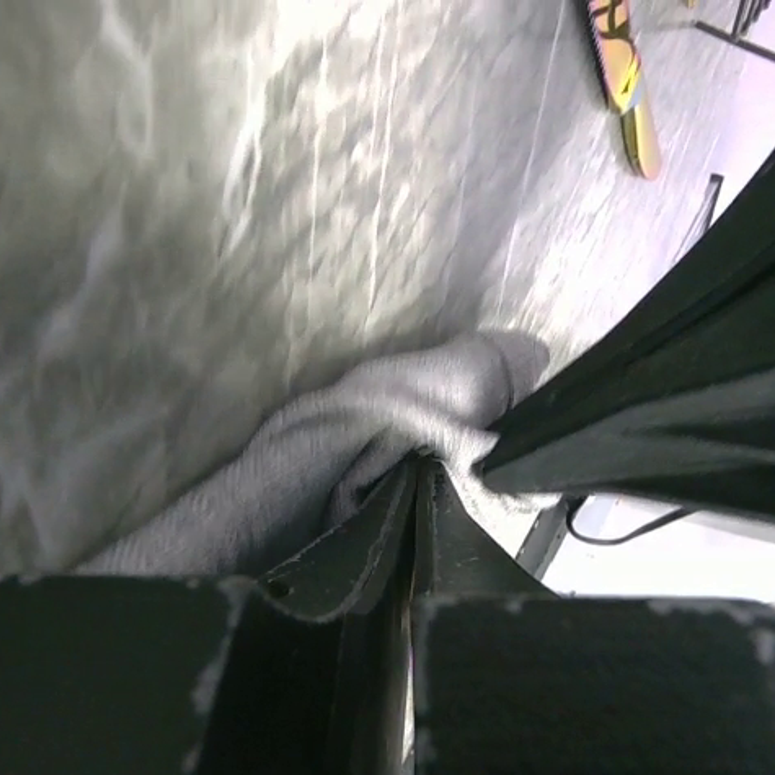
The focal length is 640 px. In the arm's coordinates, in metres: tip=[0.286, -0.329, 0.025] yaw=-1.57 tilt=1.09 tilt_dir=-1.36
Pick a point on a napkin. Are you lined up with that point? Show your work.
Napkin: at (397, 408)
Spot straight below the gripper: (417, 471)
Error right in the picture ≈ -0.009 m
Error up in the picture ≈ 0.027 m
Picture right, in the arm's axes = (cos(yaw), sin(yaw)) = (cos(-1.57), sin(-1.57)) = (0.001, -1.000)
Picture up, in the arm's axes = (-sin(yaw), cos(yaw)) = (1.000, 0.001)
Move = error right · picture right + error up · picture up = -0.009 · (0.001, -1.000) + 0.027 · (1.000, 0.001) = (0.027, 0.009) m
Target = tip + move = (0.286, -0.329) + (0.027, 0.009) = (0.313, -0.320) m
Distance to move = √(0.027² + 0.009²) = 0.028 m
Lined up (within 0.02 m)? 0.028 ≥ 0.02, so no
